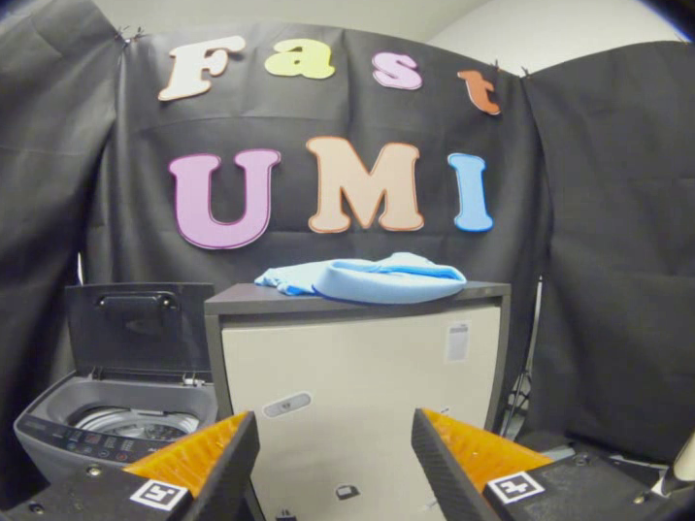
**Question:** Using depth, how far is the spot at (534, 200) from the light blue garment at pixel (370, 276), in m? A rough figure will do. Reply in plain English.
**Answer:** Around 1.02 metres.

**Question:** Using depth, how far is the beige cabinet at pixel (355, 408) from the small grey top-loading washing machine at pixel (117, 429), in m? A rough figure will do. Reply in plain English.
**Answer:** Around 0.53 metres.

**Question:** Using depth, how far is the spot at (243, 129) from the spot at (153, 324), in m? A rough figure will do. Reply in plain English.
**Answer:** Around 0.62 metres.

